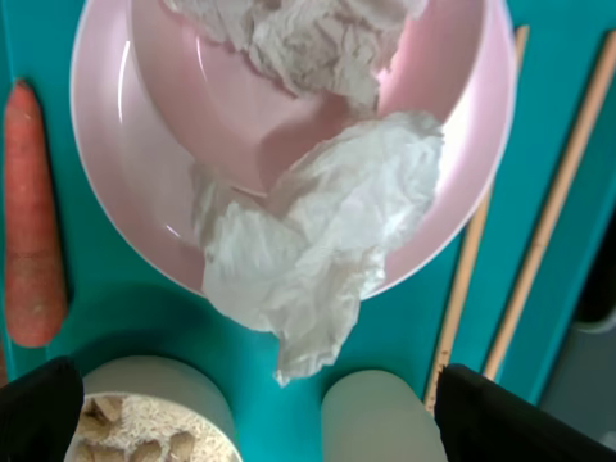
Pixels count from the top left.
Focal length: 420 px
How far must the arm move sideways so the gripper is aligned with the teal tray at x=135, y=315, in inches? left: 2.8
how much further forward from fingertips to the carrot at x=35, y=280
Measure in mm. 98
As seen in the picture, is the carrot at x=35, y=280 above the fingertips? yes
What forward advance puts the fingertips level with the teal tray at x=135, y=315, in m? 0.120
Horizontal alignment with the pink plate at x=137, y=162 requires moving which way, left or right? left
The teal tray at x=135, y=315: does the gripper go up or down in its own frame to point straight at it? down
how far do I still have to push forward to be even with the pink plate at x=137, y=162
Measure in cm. 12.0
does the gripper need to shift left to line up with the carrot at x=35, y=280 yes
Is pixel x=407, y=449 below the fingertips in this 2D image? yes
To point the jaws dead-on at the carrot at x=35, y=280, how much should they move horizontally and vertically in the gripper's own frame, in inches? left: 4.2 / down: 1.4
